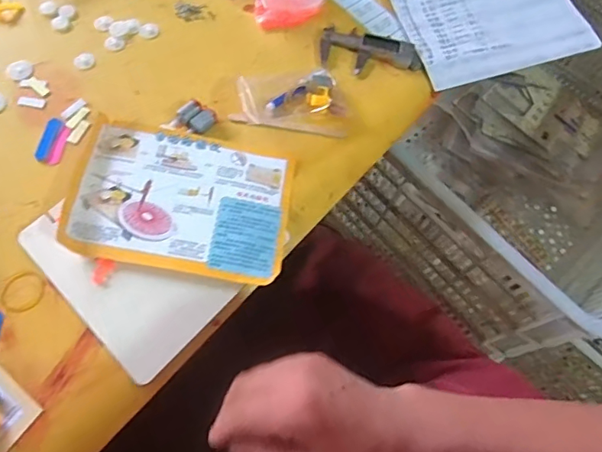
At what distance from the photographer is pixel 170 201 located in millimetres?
448

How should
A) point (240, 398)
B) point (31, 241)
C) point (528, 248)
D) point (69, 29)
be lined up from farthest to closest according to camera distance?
1. point (528, 248)
2. point (69, 29)
3. point (31, 241)
4. point (240, 398)

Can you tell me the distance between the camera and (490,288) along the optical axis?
0.66 meters

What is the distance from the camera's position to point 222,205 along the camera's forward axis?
0.46m

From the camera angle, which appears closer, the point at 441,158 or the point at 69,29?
the point at 69,29

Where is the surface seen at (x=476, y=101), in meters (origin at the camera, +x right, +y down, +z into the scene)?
(0.340, -0.248, 0.966)

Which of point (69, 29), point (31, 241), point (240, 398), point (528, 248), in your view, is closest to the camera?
point (240, 398)

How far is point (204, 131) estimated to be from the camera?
483 millimetres

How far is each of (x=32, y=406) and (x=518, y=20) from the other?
638mm

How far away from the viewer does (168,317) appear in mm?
420

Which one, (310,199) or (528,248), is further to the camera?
(528,248)

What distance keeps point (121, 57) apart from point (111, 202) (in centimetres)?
18.7

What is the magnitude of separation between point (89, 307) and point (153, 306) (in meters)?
0.05

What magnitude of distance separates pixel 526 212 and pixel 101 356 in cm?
83.4

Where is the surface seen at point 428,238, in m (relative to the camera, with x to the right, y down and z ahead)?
(0.173, 0.013, 0.700)

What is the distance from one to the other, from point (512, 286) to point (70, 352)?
0.49m

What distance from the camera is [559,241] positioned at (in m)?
0.97

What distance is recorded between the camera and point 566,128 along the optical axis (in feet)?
3.24

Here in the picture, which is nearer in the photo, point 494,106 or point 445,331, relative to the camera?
point 445,331

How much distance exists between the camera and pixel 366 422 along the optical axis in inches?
13.85

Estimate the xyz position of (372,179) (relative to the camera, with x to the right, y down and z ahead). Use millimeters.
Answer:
(101, -70, 713)

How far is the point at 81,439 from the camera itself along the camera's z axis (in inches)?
15.21

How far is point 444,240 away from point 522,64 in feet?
0.78
